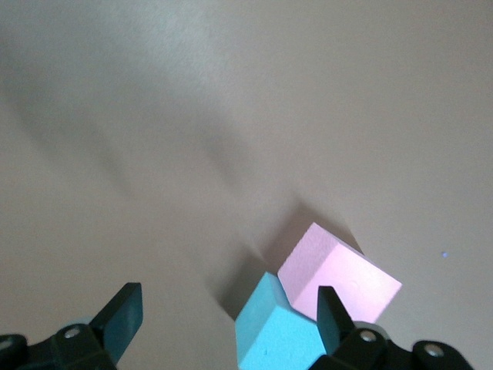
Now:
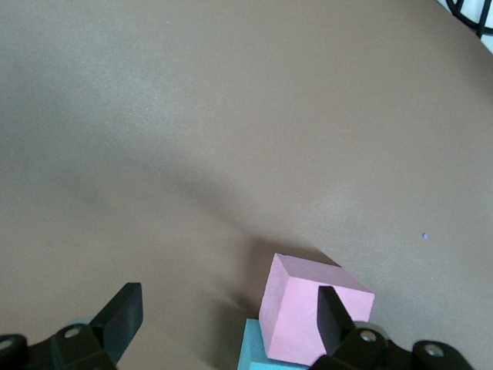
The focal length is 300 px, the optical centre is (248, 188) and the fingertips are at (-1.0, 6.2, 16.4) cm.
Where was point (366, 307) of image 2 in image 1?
[390, 293]
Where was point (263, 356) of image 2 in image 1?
[287, 305]
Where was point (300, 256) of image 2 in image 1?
[332, 232]
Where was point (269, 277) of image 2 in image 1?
[301, 242]
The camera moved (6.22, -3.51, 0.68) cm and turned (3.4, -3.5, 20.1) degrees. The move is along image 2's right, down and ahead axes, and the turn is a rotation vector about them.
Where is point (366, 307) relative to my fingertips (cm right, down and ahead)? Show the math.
In image 1: (390, 293)
Lens distortion: small
Corrected for the turn = (390, 293) rotated by (-3.4, 3.5, -20.1) degrees = (448, 255)
Parallax in x = 448 − 366 = 82 px
Pixels from centre = 448 − 248 = 200 px
Depth = (focal length × move right − pixels from centre × move ahead) ÷ parallax = (300 × 6.22 − 200 × 0.68) ÷ 82 = (1866 − 136) ÷ 82 = 1730 ÷ 82 = 21.1 cm
Right of the camera = (x − centre x) × depth ÷ focal length = (366 − 248) × 21.1 ÷ 300 = 8.3 cm
Down from the camera = (y − centre y) × depth ÷ focal length = (307 − 188) × 21.1 ÷ 300 = 8.4 cm
From the fingertips = (right, down, depth) − fingertips = (8.3, 8.4, 21.1) − (-1.0, 6.2, 16.4) = (9.3, 2.2, 4.7) cm
Is that point where the fingertips would close? no
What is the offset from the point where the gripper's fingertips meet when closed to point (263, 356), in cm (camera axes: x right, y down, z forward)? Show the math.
In image 1: (287, 305)
Lens distortion: small
Corrected for the turn = (287, 305) rotated by (-3.4, 3.5, -20.1) degrees = (349, 303)
Parallax in x = 349 − 263 = 86 px
Pixels from centre = 349 − 248 = 101 px
Depth = (focal length × move right − pixels from centre × move ahead) ÷ parallax = (300 × 6.22 − 101 × 0.68) ÷ 86 = (1866 − 68.68) ÷ 86 = 1797.32 ÷ 86 = 20.9 cm
Right of the camera = (x − centre x) × depth ÷ focal length = (263 − 248) × 20.9 ÷ 300 = 1.0 cm
Down from the camera = (y − centre y) × depth ÷ focal length = (356 − 188) × 20.9 ÷ 300 = 11.7 cm
From the fingertips = (right, down, depth) − fingertips = (1.0, 11.7, 20.9) − (-1.0, 6.2, 16.4) = (2.0, 5.5, 4.5) cm
Is that point where the fingertips would close? no
